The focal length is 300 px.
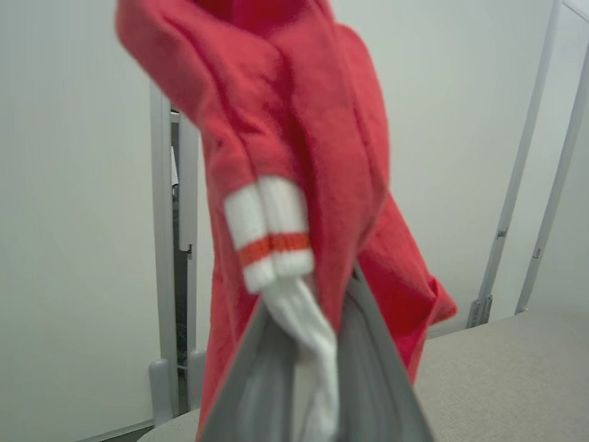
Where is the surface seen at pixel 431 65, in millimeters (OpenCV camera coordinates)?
(323, -369, 679)

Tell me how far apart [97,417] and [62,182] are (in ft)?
1.65

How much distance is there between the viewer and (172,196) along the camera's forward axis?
589 mm

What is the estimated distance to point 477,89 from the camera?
29.75 inches

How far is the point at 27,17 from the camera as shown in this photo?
0.43 metres

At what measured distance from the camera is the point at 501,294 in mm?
1057

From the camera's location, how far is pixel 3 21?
42.1 centimetres

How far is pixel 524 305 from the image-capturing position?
3.194 feet

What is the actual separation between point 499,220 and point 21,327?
127.1cm

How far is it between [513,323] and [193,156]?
80.9 cm

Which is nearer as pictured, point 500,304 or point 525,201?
point 525,201

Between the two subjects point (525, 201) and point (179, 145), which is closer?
point (179, 145)

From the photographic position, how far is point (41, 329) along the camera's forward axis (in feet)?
1.83

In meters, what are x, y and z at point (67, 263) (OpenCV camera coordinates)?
(-0.399, 0.075, 0.546)

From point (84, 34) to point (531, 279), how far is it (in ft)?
4.32

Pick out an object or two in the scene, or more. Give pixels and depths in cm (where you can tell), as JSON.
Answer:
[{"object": "clothing", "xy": [298, 123]}, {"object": "seat", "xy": [543, 368], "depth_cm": 51.2}]

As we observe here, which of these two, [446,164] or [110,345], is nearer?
[110,345]

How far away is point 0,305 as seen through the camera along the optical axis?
20.49 inches
